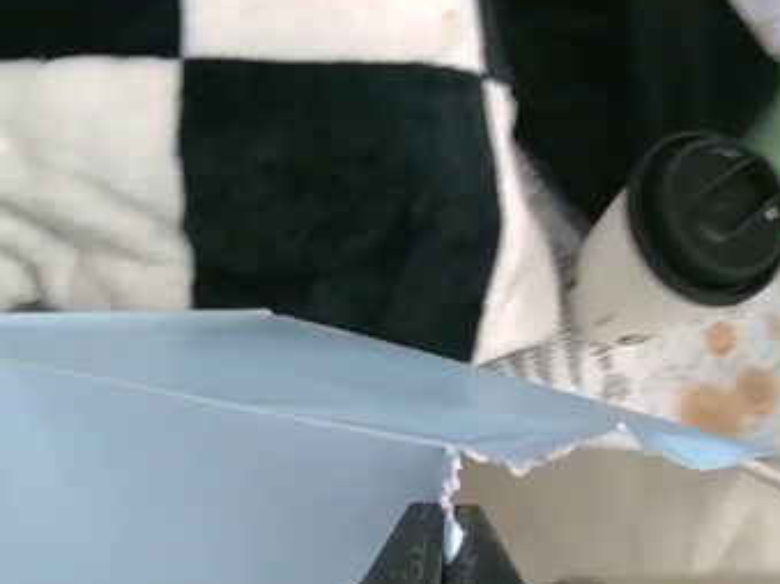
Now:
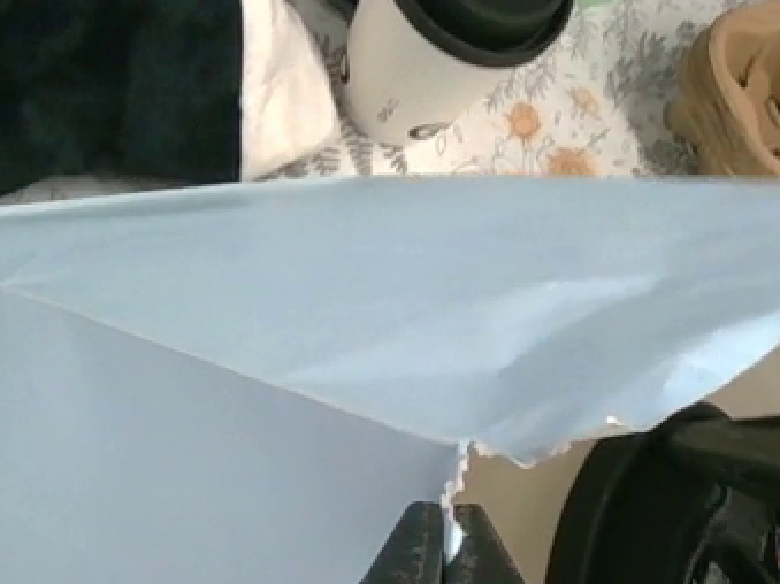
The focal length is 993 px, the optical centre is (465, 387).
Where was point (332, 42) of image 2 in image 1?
[564, 249]
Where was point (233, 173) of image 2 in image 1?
[467, 355]
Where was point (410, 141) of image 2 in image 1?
[618, 345]
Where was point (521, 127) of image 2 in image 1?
[717, 343]
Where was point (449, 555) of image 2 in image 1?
on the gripper
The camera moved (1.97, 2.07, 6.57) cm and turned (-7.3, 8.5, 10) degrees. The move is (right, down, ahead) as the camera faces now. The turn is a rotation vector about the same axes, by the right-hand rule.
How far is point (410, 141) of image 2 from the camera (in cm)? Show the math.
Match in image 1: (618, 345)
Lens distortion: small
Without the rotation = (618, 345) rotated by (7.3, -8.5, -10) degrees = (450, 205)
Shift in y = 205 − 141 = 64 px
Pixels from centre = 205 − 387 = -182 px
Depth = (focal length × move down − pixels from centre × move ahead) ÷ shift = (993 × 2.07 − (-182) × 6.57) ÷ 64 = (2055.51 − (-1195.74)) ÷ 64 = 3251.25 ÷ 64 = 50.8 cm
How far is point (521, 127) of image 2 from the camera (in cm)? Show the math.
Match in image 1: (717, 343)
Lens distortion: small
Without the rotation = (717, 343) rotated by (7.3, -8.5, -10) degrees = (546, 188)
Shift in y = 188 − 127 = 61 px
Pixels from centre = 188 − 387 = -199 px
Depth = (focal length × move down − pixels from centre × move ahead) ÷ shift = (993 × 2.07 − (-199) × 6.57) ÷ 61 = (2055.51 − (-1307.43)) ÷ 61 = 3362.94 ÷ 61 = 55.1 cm
